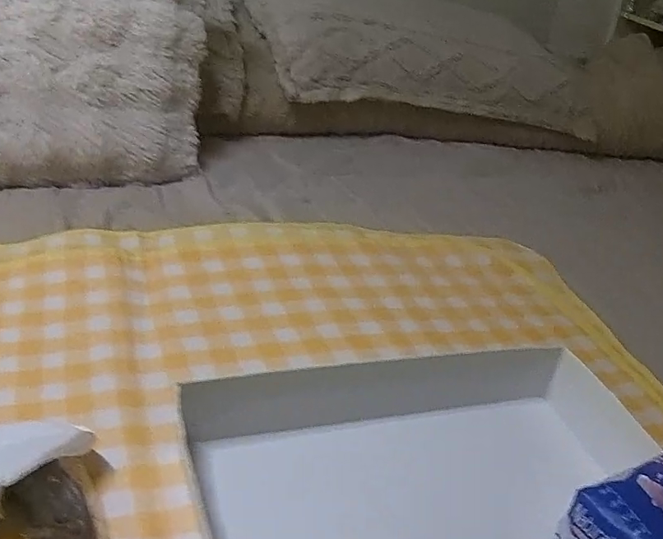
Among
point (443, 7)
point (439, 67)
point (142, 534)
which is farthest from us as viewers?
point (443, 7)

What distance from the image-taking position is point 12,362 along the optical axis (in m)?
0.438

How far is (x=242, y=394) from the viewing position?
390 mm

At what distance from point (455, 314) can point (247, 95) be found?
55.7cm

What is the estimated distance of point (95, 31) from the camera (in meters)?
0.717

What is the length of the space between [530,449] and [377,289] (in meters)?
0.235

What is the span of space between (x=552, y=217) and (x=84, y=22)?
0.715 metres

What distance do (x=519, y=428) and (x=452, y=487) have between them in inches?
3.87

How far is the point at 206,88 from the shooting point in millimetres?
920

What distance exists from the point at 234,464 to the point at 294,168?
1.914ft

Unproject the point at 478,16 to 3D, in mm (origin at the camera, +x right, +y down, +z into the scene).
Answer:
(339, -604, 1321)

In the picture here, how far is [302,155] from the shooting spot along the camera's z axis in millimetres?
950

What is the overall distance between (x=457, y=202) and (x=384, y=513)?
1.968 ft

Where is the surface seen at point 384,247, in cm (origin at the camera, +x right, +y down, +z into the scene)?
(6.0, -2.6, 69.6)

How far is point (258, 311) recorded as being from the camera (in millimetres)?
546

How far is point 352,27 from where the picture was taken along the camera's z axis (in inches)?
41.10

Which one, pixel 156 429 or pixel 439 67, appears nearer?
pixel 156 429

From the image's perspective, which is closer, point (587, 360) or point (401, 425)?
point (401, 425)

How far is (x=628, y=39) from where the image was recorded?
1.492m

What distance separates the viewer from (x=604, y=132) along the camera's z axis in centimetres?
126.6

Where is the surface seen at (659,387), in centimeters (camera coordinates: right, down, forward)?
(33.6, 10.3, 55.6)

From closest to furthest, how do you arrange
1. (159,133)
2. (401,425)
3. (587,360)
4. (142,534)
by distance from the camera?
(142,534), (401,425), (587,360), (159,133)

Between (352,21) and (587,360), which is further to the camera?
(352,21)
